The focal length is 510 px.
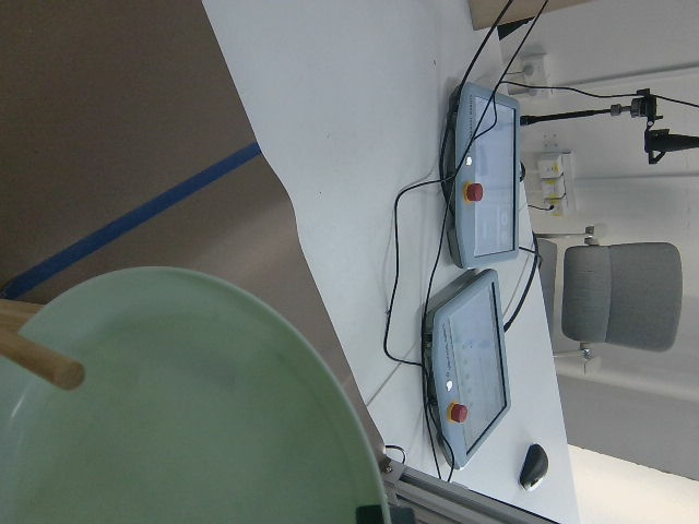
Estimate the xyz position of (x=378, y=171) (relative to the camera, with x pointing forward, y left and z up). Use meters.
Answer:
(0.694, -0.039, 0.127)

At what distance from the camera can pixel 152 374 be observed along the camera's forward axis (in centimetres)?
20.5

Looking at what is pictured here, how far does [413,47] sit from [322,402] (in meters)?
0.673

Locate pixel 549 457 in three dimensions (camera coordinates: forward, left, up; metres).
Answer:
(1.322, -0.521, -0.503)

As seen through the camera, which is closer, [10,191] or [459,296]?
[10,191]

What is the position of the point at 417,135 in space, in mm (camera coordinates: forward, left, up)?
(762, -102, 194)

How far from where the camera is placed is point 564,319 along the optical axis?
7.342 ft

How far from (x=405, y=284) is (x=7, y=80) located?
57.6cm

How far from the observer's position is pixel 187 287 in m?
0.195

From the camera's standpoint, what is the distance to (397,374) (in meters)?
0.761

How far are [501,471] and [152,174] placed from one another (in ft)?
3.320

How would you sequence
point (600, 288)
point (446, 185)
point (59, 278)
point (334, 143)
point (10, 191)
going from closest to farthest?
point (10, 191)
point (59, 278)
point (334, 143)
point (446, 185)
point (600, 288)

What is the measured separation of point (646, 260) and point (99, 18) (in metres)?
2.223

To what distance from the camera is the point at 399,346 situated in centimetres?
76.2

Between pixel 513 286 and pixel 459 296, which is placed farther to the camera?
pixel 513 286

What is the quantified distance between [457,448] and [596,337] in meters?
1.575

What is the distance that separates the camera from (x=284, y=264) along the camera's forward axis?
1.414 ft

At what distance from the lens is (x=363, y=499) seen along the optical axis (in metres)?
0.172

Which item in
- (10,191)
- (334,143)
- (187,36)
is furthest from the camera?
(334,143)

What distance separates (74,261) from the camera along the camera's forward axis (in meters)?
0.303

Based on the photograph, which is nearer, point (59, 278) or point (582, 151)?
point (59, 278)

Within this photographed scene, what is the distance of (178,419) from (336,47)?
527 mm

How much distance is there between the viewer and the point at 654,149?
1.007m
